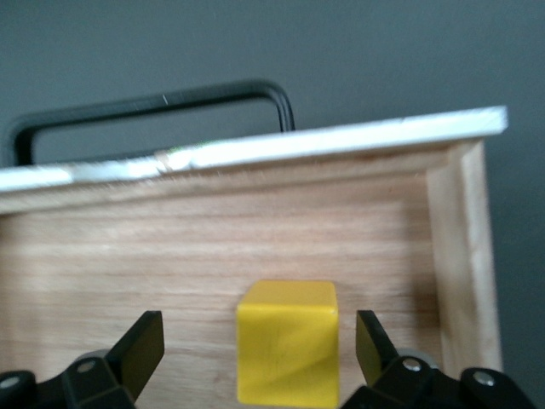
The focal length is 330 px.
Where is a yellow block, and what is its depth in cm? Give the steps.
Pixel: (289, 350)
Opposite edges: (237, 344), (338, 344)
Size in pixels = 338 - 237 = 101 px
Physical size ≈ 4.7 cm
Distance from the camera = focal length · physical size / size in pixels = 330 · 4.7 / 101 = 15.4 cm
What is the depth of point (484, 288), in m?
0.147
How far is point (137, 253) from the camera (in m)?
0.212
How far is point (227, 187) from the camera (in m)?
0.193
